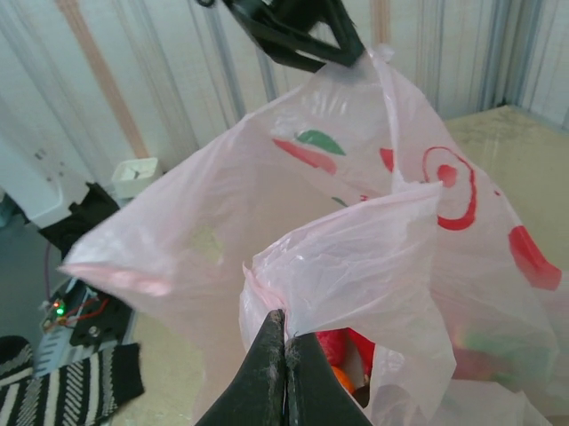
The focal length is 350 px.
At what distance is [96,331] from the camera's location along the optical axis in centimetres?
43.8

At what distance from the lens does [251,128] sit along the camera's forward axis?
270mm

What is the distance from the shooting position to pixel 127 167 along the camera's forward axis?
732 mm

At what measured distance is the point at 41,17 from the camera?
58.0cm

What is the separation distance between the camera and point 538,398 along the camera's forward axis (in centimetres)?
27.7

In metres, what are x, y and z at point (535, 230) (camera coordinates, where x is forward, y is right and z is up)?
(0.438, 0.320, -0.025)

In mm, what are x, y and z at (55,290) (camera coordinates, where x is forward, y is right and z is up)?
(535, -349, -123)

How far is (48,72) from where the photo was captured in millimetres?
630

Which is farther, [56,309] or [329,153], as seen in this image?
[56,309]

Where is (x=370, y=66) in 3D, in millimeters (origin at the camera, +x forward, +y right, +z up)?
(246, 62, 102)

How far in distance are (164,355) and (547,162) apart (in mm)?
613

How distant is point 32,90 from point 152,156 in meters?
0.238

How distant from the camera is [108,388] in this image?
1.223 feet

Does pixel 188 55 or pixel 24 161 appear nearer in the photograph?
pixel 24 161

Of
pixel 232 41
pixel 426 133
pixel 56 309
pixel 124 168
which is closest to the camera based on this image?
pixel 426 133

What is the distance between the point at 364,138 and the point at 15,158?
0.350m

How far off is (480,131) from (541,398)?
0.498 meters

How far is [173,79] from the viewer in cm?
66.4

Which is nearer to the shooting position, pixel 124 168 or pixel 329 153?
pixel 329 153

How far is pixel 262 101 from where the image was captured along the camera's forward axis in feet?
2.325

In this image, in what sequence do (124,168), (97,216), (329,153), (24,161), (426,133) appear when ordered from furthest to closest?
(124,168), (97,216), (24,161), (329,153), (426,133)

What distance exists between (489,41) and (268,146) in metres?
0.658

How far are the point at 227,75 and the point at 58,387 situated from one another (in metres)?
0.558
